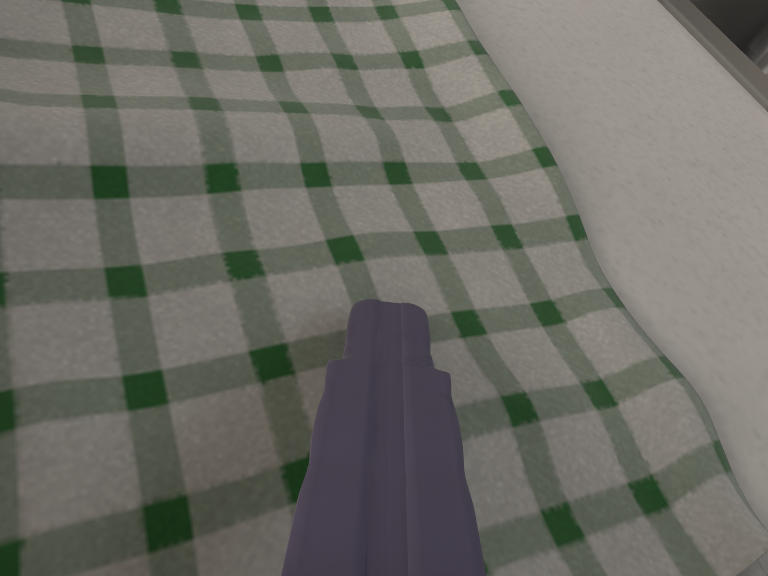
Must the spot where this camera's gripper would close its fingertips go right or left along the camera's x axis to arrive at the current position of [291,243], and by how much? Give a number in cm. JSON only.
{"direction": "left", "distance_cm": 3.1}

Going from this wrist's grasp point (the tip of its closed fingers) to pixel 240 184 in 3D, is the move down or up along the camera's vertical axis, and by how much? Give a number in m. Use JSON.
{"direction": "up", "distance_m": 0.045}

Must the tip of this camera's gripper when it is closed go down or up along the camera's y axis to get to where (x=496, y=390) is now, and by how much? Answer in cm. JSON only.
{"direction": "down", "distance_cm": 1.9}

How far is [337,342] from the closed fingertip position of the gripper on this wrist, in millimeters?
16

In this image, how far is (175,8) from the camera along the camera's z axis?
237mm

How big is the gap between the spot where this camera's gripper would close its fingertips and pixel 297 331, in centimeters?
2.6

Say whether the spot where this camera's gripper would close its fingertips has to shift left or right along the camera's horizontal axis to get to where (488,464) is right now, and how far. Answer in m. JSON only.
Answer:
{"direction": "right", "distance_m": 0.028}

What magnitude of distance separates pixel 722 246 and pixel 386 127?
6.67 inches

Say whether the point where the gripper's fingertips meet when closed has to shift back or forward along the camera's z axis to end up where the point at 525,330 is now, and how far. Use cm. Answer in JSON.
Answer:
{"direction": "forward", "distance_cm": 3.0}

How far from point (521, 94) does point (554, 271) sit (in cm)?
12.0

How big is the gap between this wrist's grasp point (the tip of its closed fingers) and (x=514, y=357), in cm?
4.7

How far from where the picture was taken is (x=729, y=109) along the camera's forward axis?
364 mm

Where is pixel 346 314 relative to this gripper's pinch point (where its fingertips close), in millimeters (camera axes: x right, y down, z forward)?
(-12, -3, 9)

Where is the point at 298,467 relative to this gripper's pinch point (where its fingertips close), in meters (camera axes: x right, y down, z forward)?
(-0.022, 0.034, -0.021)

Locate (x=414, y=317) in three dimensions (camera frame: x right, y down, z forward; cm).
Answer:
(0.8, 0.8, 15.4)

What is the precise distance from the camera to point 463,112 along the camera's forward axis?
10.05 inches

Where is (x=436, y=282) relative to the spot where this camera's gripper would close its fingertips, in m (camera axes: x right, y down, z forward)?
(0.017, -0.013, 0.030)

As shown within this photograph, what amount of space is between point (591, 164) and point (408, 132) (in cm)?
10.0

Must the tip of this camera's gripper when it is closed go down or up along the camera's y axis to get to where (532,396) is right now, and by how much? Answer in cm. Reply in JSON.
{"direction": "down", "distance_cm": 2.1}

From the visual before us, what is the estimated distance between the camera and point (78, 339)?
0.479 ft
